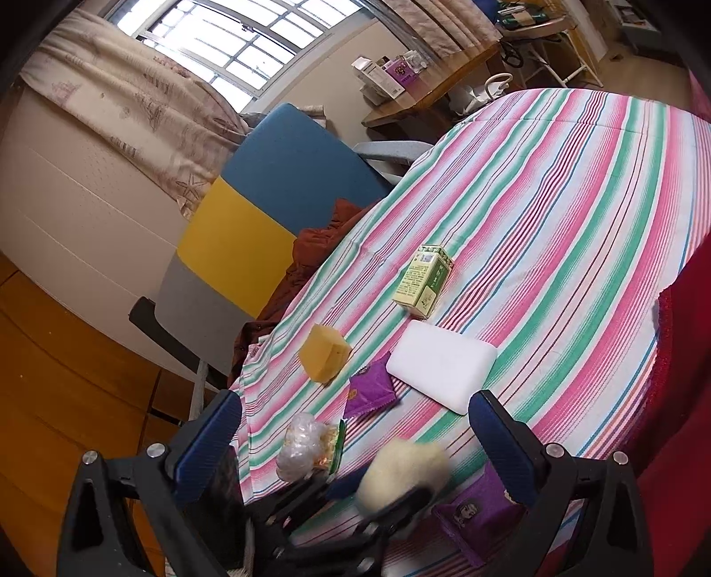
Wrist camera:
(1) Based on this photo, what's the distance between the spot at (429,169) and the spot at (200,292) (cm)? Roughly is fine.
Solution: ~100 cm
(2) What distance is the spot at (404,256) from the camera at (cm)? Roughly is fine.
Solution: The spot at (404,256) sits about 35 cm away.
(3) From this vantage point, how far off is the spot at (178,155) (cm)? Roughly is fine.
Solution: It's 84 cm away.
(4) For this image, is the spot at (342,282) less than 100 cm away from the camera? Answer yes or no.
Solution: yes
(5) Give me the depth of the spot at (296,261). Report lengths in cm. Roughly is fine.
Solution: 56 cm or so.
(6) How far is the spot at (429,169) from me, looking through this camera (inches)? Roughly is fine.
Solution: Roughly 16 in.
